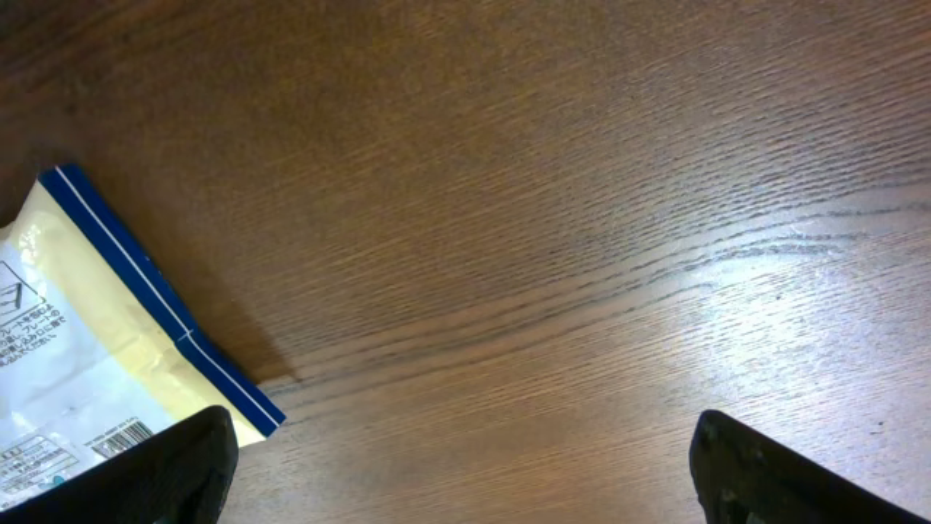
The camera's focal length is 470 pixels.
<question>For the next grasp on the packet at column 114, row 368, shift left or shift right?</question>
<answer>left</answer>
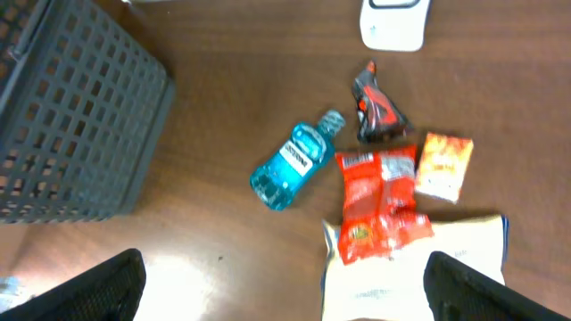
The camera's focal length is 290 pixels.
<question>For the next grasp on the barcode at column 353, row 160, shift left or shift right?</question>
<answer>right</answer>
